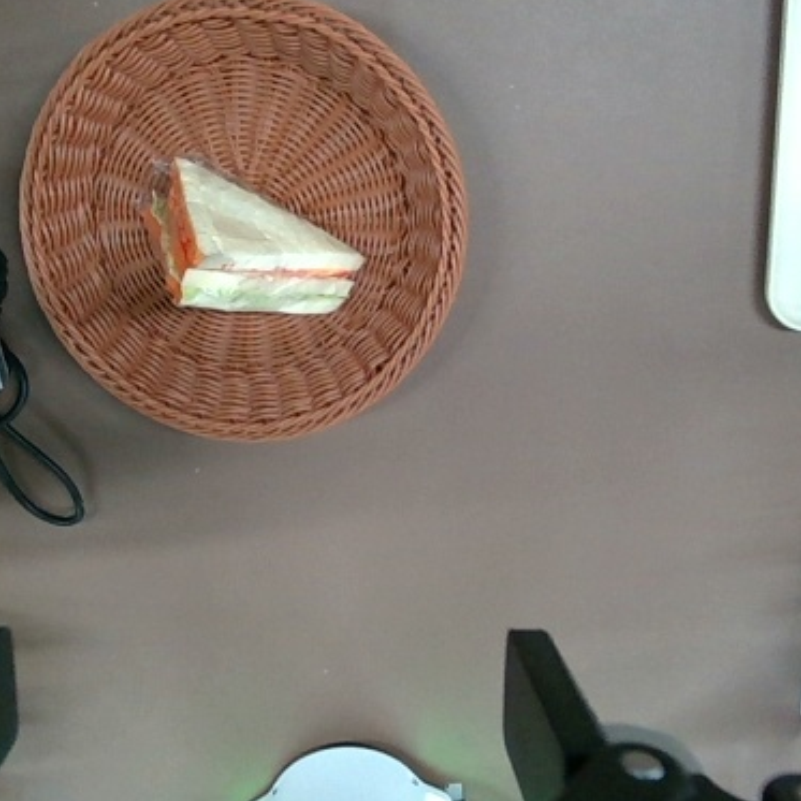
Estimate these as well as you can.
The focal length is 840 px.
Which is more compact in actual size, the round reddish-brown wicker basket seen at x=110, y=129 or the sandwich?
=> sandwich
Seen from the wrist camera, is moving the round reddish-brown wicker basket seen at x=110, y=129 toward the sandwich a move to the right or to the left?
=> right
